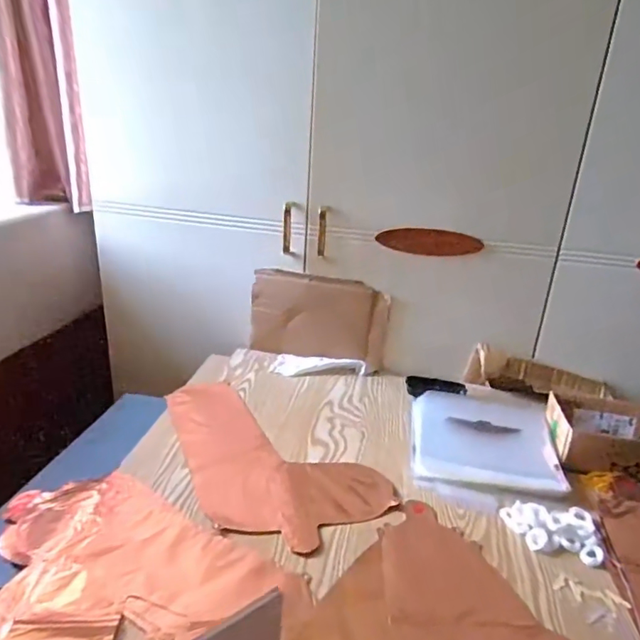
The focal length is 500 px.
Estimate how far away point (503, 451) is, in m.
0.842
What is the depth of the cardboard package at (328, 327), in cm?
101.9
